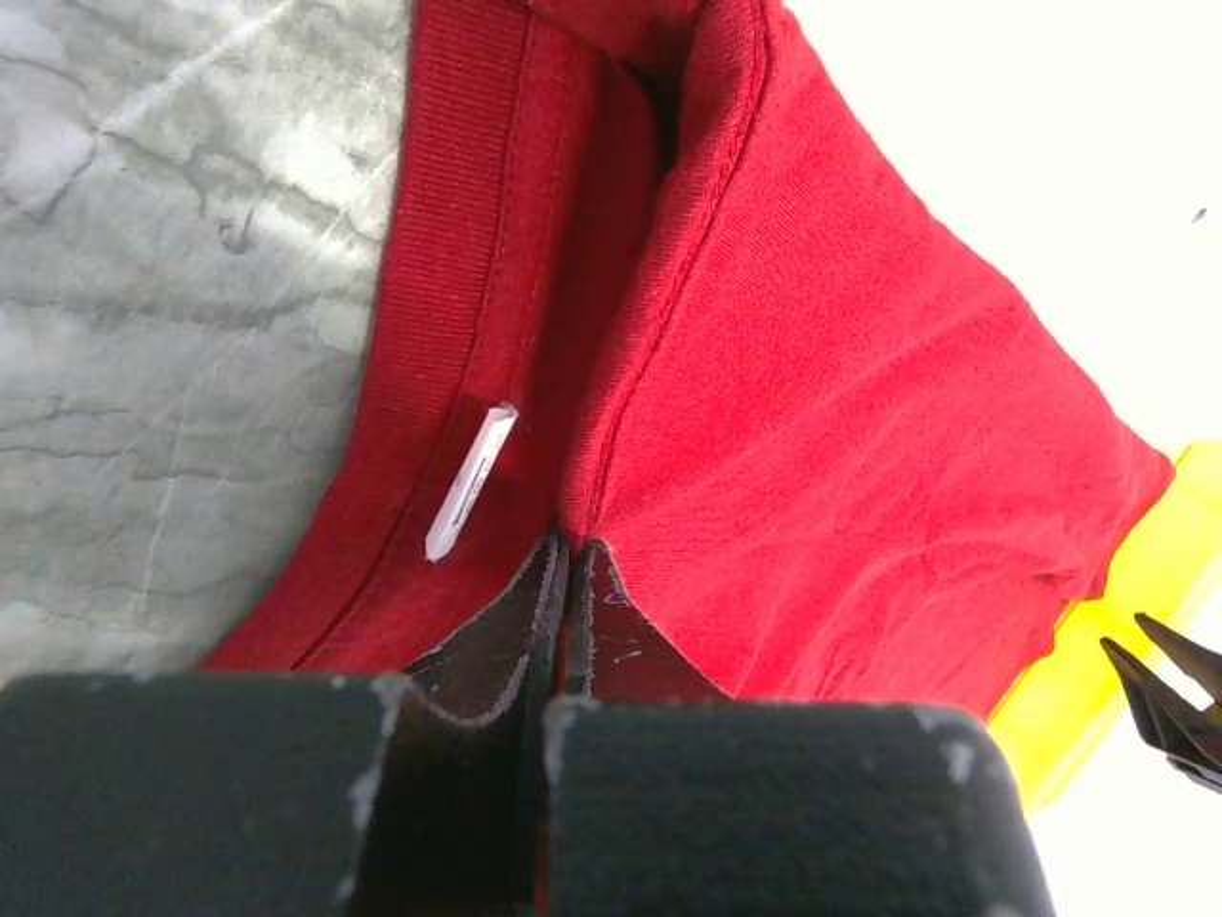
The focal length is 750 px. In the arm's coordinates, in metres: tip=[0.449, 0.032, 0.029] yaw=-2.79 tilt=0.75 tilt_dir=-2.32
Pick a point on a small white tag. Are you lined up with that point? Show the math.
Small white tag: at (489, 440)
Spot straight below the gripper: (553, 530)
Gap right in the picture ≈ -0.015 m
Gap up in the picture ≈ 0.029 m
Picture right, in the arm's axes = (cos(yaw), sin(yaw)) = (cos(-2.79), sin(-2.79)) = (-0.939, -0.344)
Picture up, in the arm's axes = (-sin(yaw), cos(yaw)) = (0.344, -0.939)
Move = gap right · picture right + gap up · picture up = -0.015 · (-0.939, -0.344) + 0.029 · (0.344, -0.939) = (0.024, -0.022) m
New position = tip + move = (0.449, 0.032) + (0.024, -0.022) = (0.473, 0.010) m
Distance to move = √(0.024² + (-0.022)²) = 0.033 m
Lined up (within 0.02 m)? 0.033 ≥ 0.02, so no
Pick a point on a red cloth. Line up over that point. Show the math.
Red cloth: at (850, 476)
Spot straight below the gripper: (553, 530)
Gap right in the picture ≈ 0.109 m
Gap up in the picture ≈ -0.030 m, ignoring height (the point only appears above the landing spot because of the viewpoint)
Picture right, in the arm's axes = (cos(yaw), sin(yaw)) = (cos(-2.79), sin(-2.79)) = (-0.939, -0.344)
Picture up, in the arm's axes = (-sin(yaw), cos(yaw)) = (0.344, -0.939)
Move = gap right · picture right + gap up · picture up = 0.109 · (-0.939, -0.344) + (-0.030) · (0.344, -0.939) = (-0.113, -0.009) m
New position = tip + move = (0.449, 0.032) + (-0.113, -0.009) = (0.336, 0.023) m
Distance to move = √((-0.113)² + (-0.009)²) = 0.113 m
Lined up already (within 0.02 m)? 0.113 ≥ 0.02, so no
